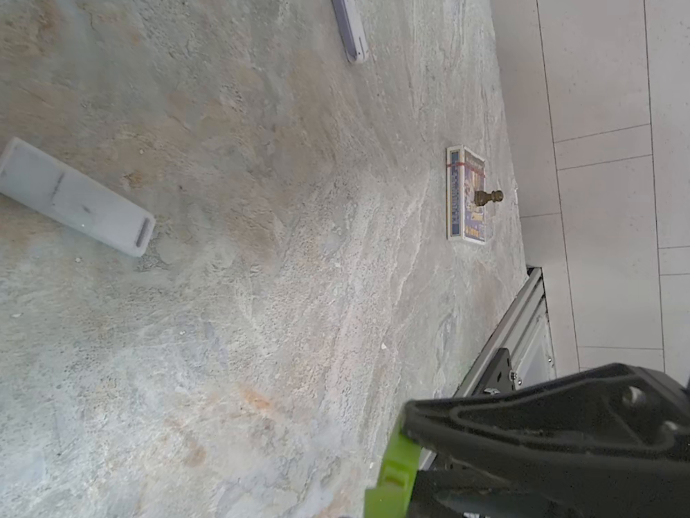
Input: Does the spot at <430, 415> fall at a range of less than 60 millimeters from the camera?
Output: No.
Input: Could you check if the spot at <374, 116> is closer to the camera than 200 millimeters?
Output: No.
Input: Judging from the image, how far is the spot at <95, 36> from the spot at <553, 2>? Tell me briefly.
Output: Straight line: 583 millimeters.
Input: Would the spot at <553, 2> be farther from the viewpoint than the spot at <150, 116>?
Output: Yes.
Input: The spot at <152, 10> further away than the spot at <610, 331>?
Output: No.
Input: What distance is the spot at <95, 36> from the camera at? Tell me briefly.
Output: Around 197 millimeters.
